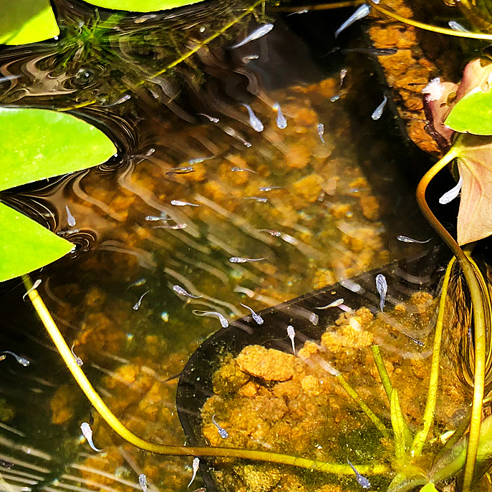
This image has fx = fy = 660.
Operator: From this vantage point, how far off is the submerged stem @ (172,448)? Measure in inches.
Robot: approx. 8 inches
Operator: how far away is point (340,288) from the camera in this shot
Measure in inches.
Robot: approx. 10 inches
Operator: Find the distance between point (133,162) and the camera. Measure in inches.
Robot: approx. 10 inches
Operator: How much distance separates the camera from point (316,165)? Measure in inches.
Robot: approx. 10 inches
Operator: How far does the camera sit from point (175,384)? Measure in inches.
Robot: approx. 9 inches
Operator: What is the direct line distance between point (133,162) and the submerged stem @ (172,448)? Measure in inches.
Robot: approx. 4 inches
